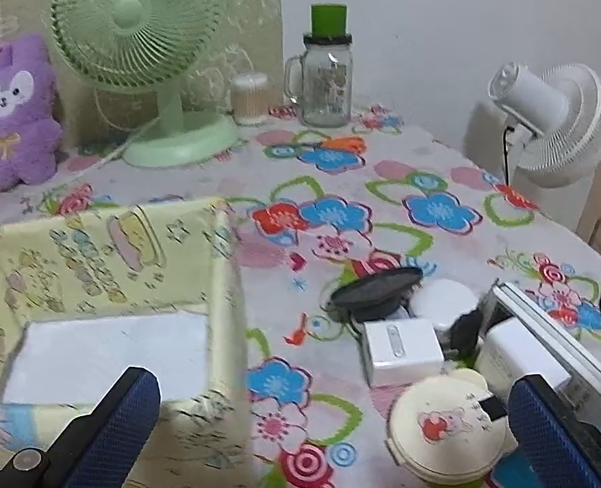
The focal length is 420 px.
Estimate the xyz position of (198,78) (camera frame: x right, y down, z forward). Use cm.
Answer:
(-17.1, -27.1, 64.1)

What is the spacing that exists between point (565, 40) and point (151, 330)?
1.122m

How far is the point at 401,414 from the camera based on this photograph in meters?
0.228

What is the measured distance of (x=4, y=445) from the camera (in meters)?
0.132

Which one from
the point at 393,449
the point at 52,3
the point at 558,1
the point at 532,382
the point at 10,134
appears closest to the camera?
the point at 532,382

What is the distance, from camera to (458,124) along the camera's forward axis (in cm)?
88.1

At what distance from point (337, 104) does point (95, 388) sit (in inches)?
19.68

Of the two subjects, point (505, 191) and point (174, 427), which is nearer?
point (174, 427)

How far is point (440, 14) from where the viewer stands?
71.3 centimetres

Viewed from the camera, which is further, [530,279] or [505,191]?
[505,191]

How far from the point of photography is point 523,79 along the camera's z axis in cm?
67.0

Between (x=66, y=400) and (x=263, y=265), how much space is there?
195mm

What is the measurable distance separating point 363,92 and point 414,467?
0.700 metres

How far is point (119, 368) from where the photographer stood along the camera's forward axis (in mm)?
261

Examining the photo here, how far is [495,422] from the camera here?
0.712ft

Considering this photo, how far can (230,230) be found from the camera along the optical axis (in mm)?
243

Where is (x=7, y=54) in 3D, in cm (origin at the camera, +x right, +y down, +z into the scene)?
(-43.9, -28.0, 46.6)

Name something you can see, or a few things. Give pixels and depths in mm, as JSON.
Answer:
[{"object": "green desk fan", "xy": [142, 40], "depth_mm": 396}, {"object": "swab tub", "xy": [252, 98], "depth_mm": 618}, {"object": "green lid", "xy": [329, 22], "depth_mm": 532}, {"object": "purple plush toy", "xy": [19, 109], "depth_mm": 467}, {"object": "pale yellow fabric box", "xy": [85, 309], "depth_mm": 284}]
